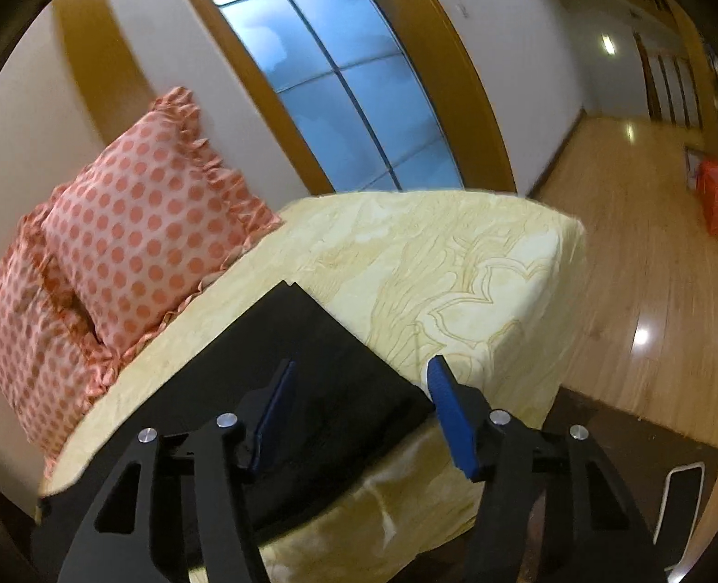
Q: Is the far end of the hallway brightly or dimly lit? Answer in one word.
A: Dimly
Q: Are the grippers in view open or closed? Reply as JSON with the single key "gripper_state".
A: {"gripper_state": "open"}
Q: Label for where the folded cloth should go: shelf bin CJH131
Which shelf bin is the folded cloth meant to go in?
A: Shelf bin CJH131
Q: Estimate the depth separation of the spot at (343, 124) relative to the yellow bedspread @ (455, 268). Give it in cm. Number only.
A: 86.1
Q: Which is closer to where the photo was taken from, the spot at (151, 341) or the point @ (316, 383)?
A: point @ (316, 383)
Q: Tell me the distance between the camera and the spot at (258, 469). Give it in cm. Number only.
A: 6.3
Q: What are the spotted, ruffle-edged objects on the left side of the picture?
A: They are pink pillows with frilled edges.
